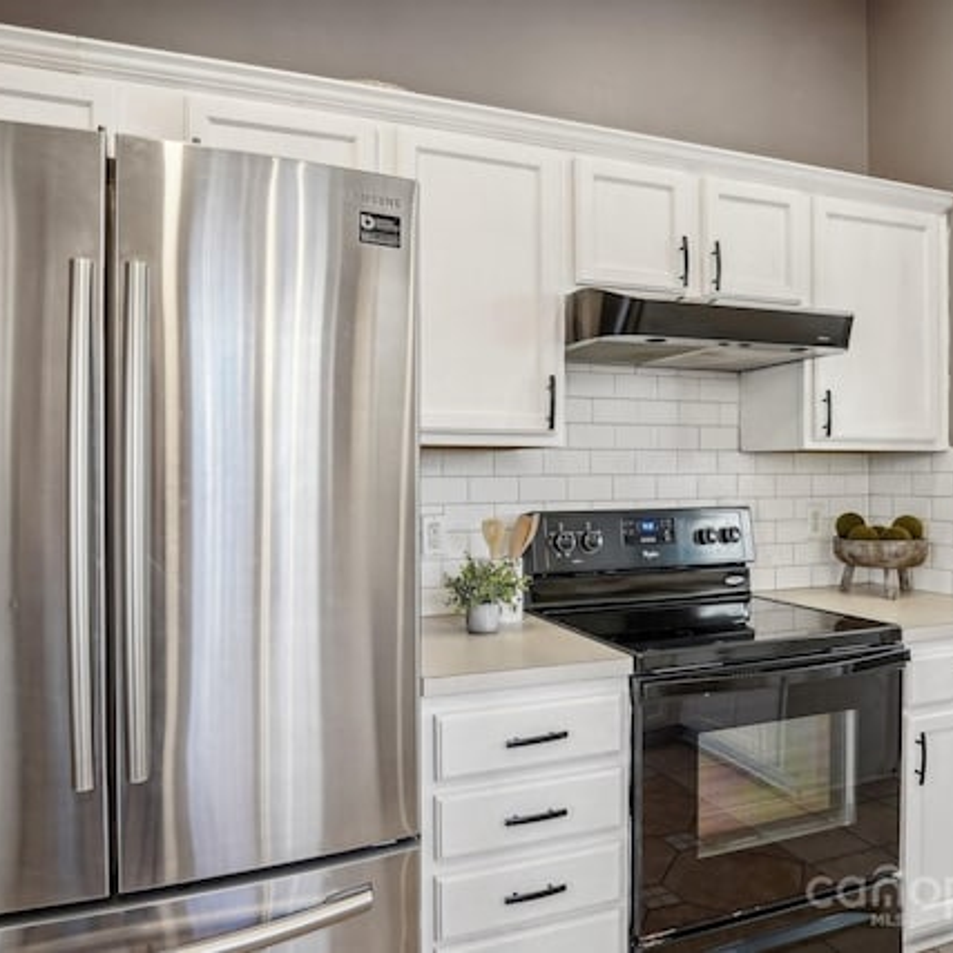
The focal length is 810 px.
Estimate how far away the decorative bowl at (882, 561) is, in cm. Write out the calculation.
Edges: (833, 552), (928, 554)
Actual span across the line of sight: about 30.3 cm
Span in the image = sqrt((928 - 833)^2 + (554 - 552)^2) = 95 px
Distance = focal length * actual span / span in the image = 810 * 30.3 / 95 = 258.3 cm
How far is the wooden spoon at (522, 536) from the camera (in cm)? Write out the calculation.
Edges: (528, 512), (513, 559)
Actual span across the line of sight: about 14.1 cm
Span in the image = sqrt((528 - 513)^2 + (559 - 512)^2) = 49 px
Distance = focal length * actual span / span in the image = 810 * 14.1 / 49 = 233.1 cm
